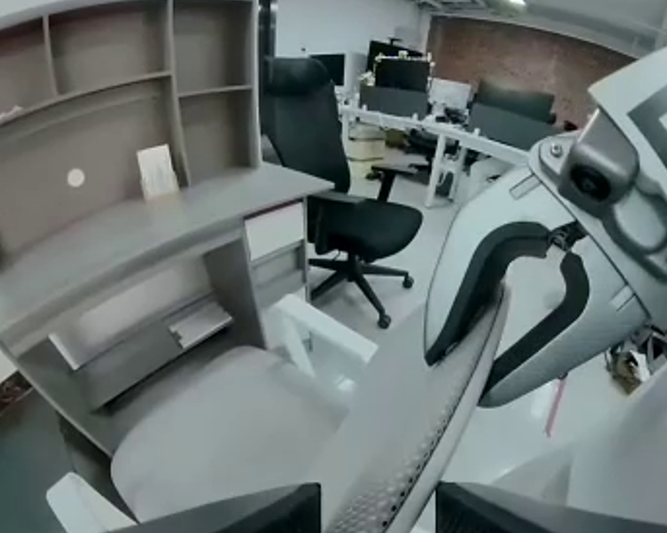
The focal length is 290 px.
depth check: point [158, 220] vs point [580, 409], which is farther I'd go with point [580, 409].
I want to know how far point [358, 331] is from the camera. I'd say 139 cm.
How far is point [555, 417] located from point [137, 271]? Around 154 cm.
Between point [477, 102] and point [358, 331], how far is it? I get 217 cm.
